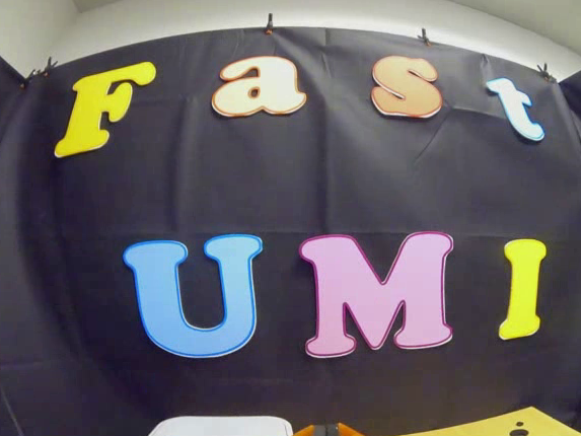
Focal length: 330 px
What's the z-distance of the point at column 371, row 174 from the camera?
About 29.0in.
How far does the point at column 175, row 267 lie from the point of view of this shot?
About 27.8in.
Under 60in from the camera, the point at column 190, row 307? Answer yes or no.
Yes.
